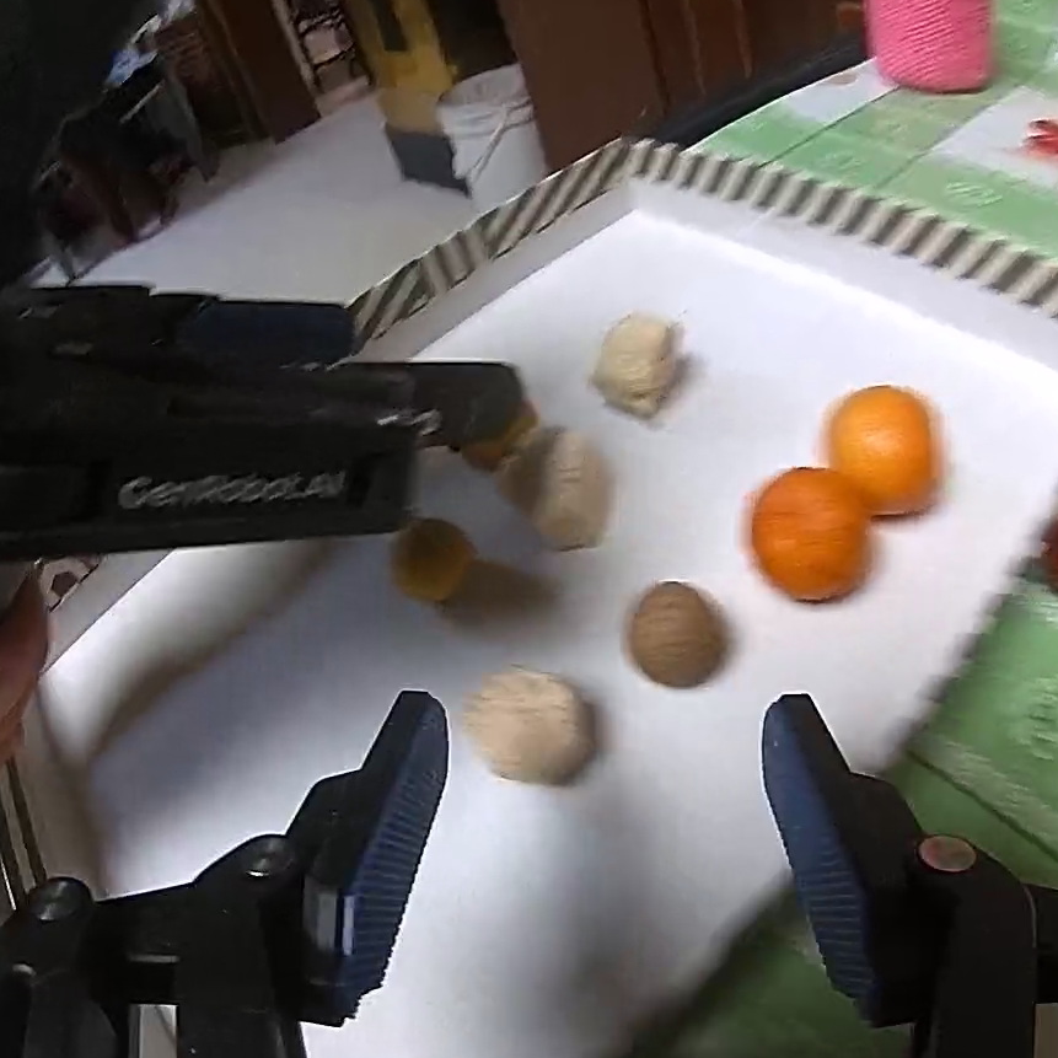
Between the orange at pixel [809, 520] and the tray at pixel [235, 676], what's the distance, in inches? 6.5 in.
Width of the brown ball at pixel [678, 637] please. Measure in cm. 2.4 cm.
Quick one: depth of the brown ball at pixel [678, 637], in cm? 16.3 cm.
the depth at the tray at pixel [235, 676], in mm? 201 mm.
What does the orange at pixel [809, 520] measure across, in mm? 28 mm.
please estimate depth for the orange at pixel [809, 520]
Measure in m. 0.165 m.
